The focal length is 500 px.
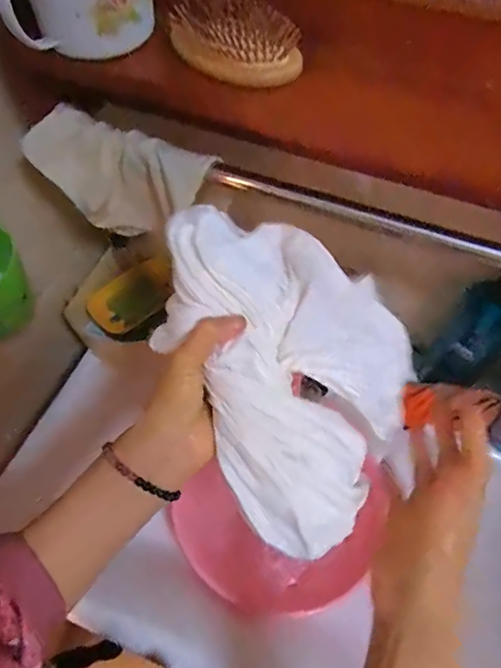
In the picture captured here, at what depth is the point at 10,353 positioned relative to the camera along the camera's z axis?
0.639 metres

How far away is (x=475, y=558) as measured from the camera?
56.7 cm

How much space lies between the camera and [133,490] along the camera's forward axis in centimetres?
34.0

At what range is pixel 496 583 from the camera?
537mm

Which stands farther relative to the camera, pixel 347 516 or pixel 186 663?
pixel 186 663

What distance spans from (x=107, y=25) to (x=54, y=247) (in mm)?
271

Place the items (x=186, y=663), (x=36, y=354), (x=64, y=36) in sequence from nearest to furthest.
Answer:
1. (x=64, y=36)
2. (x=186, y=663)
3. (x=36, y=354)

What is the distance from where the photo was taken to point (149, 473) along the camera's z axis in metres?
0.342

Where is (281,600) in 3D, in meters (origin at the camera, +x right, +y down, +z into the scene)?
(0.037, 0.322, 0.599)

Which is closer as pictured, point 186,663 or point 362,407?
point 362,407

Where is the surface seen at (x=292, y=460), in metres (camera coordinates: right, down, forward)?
(0.028, 0.084, 0.327)

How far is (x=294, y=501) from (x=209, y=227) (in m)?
0.204

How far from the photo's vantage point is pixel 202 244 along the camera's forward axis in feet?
1.204

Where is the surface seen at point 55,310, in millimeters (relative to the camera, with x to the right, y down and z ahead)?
(-250, -31, 636)

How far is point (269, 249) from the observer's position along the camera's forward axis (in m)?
0.371

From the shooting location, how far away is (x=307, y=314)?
1.179 feet

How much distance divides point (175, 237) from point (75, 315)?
0.334 m

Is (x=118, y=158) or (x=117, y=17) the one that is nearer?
(x=117, y=17)

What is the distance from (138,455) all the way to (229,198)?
0.251 meters

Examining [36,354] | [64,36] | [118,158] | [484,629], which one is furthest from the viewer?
[36,354]

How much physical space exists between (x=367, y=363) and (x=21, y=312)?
1.159 feet

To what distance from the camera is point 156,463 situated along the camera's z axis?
13.54 inches

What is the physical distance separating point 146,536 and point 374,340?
1.470 feet
